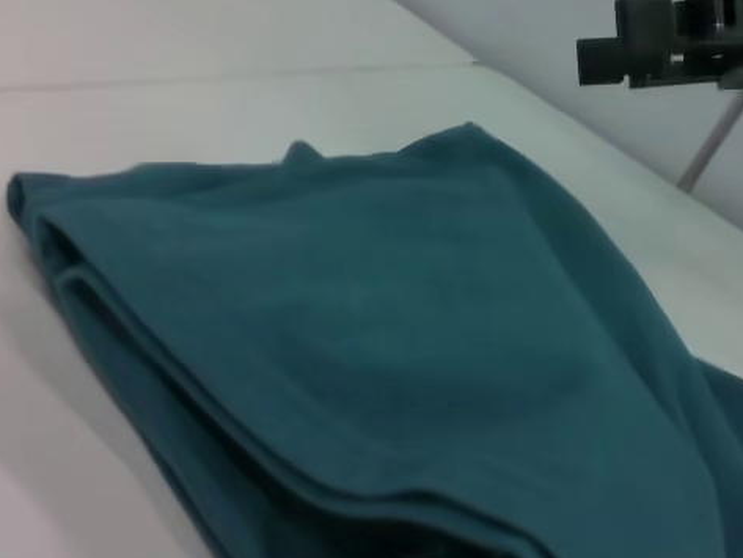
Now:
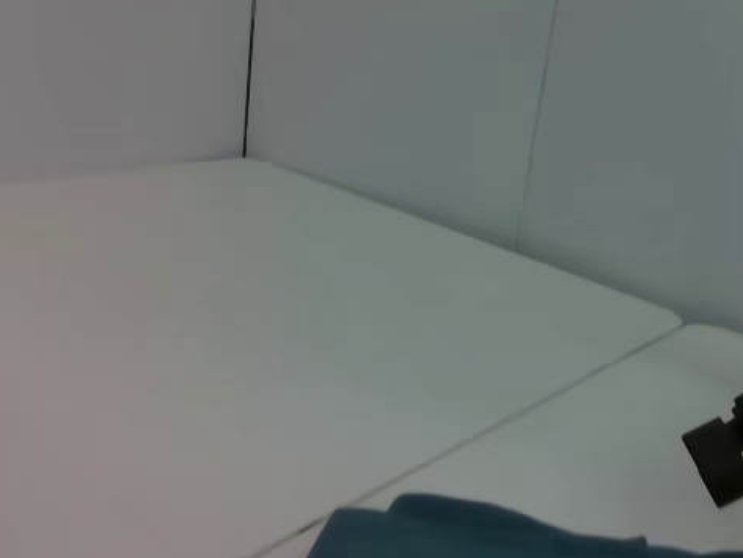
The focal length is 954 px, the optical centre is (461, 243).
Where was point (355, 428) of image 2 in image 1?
[41, 22]
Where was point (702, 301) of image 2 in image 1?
[500, 46]
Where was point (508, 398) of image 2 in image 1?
[250, 58]
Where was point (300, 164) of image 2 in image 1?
out of view
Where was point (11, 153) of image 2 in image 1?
out of view
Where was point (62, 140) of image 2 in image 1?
out of view
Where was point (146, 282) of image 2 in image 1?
out of view
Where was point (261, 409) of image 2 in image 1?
out of view
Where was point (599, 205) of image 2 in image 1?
out of view
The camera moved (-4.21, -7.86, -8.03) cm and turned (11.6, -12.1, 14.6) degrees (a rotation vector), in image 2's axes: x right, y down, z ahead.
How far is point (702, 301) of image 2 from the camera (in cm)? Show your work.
In image 1: (500, 46)
Lens distortion: small
Corrected for the turn = (500, 46) rotated by (-11.6, 12.1, -14.6) degrees = (675, 209)
Shift in y = 209 - 301 = -92 px
Pixels from centre = 209 - 243 = -34 px
Depth = (focal length * move down - pixels from centre * move ahead) / shift = (954 * (-7.86) - (-34) * (-8.03)) / (-92) = (-7498.44 - 273.02) / (-92) = -7771.46 / (-92) = 84.5 cm
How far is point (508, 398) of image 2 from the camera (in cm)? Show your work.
In image 1: (250, 58)
Lens distortion: small
Corrected for the turn = (250, 58) rotated by (-11.6, 12.1, -14.6) degrees = (441, 286)
Shift in y = 286 - 398 = -112 px
Pixels from centre = 286 - 243 = 43 px
Depth = (focal length * move down - pixels from centre * move ahead) / shift = (954 * (-7.86) - 43 * (-8.03)) / (-112) = (-7498.44 - (-345.29)) / (-112) = -7153.15 / (-112) = 63.9 cm
